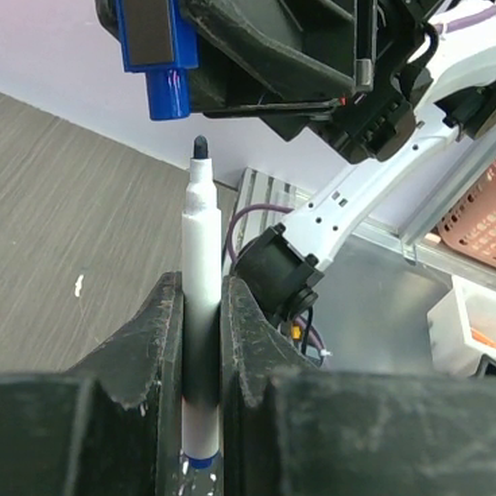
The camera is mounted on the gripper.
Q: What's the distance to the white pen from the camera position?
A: Estimated at 4.6 inches.
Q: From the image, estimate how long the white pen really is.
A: About 3.2 inches, I think.
